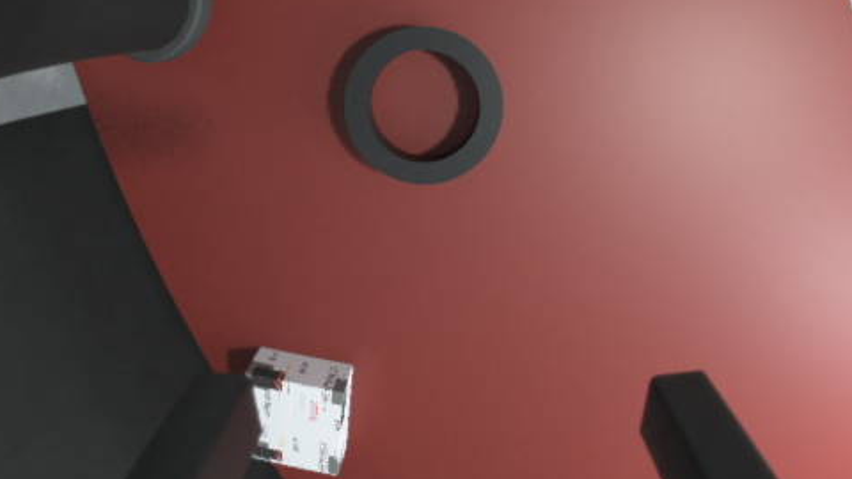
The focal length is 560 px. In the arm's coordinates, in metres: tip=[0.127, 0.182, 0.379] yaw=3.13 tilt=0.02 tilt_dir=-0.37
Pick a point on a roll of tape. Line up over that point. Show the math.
Roll of tape: pixel (394, 155)
Where the gripper would land: (456, 134)
Error right in the picture ~ -0.042 m
Error up in the picture ~ -0.010 m
Picture right, in the arm's axes = (cos(yaw), sin(yaw)) = (cos(3.13), sin(3.13)) = (-1.000, 0.012)
Picture up, in the arm's axes = (-sin(yaw), cos(yaw)) = (-0.012, -1.000)
Move = error right * picture right + error up * picture up = -0.042 * (-1.000, 0.012) + (-0.010) * (-0.012, -1.000) = (0.042, 0.009) m
New position = tip + move = (0.127, 0.182) + (0.042, 0.009) = (0.169, 0.191) m
Distance to move = sqrt(0.042**2 + 0.009**2) = 0.043 m
Lined up before moving (within 0.02 m)? 0.043 >= 0.02, so no
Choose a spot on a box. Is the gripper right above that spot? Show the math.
Box: pixel (300, 408)
Where the gripper would land: (456, 134)
Error right in the picture ~ -0.122 m
Error up in the picture ~ -0.211 m
Picture right, in the arm's axes = (cos(yaw), sin(yaw)) = (cos(3.13), sin(3.13)) = (-1.000, 0.012)
Picture up, in the arm's axes = (-sin(yaw), cos(yaw)) = (-0.012, -1.000)
Move = error right * picture right + error up * picture up = -0.122 * (-1.000, 0.012) + (-0.211) * (-0.012, -1.000) = (0.125, 0.210) m
New position = tip + move = (0.127, 0.182) + (0.125, 0.210) = (0.252, 0.392) m
Distance to move = sqrt(0.125**2 + 0.210**2) = 0.244 m
Lined up (within 0.02 m)? 0.244 >= 0.02, so no
